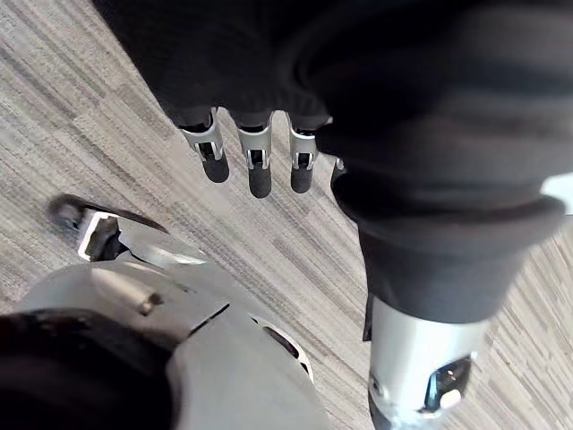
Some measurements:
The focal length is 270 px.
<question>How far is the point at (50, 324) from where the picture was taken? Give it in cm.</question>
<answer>Maybe 12.3 cm.</answer>
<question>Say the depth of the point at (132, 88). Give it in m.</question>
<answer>The point at (132, 88) sits about 0.538 m away.</answer>
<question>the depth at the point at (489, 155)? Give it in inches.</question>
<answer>Around 1.9 in.</answer>
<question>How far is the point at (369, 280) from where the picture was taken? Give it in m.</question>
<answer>Approximately 0.087 m.</answer>
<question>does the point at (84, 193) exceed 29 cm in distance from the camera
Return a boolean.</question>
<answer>true</answer>
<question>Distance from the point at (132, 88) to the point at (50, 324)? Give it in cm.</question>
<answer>About 56.5 cm, straight-line.</answer>
